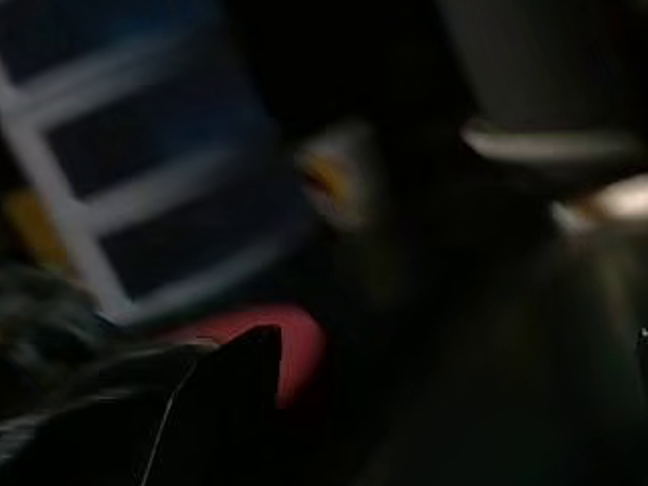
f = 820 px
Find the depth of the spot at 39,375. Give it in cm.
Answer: 64.7
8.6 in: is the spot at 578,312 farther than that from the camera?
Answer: Yep.
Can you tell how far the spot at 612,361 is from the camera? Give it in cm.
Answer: 53.4
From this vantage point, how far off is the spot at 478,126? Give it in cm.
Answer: 60.9
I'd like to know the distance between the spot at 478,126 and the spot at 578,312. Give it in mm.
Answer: 165
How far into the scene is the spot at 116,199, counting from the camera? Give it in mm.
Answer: 705
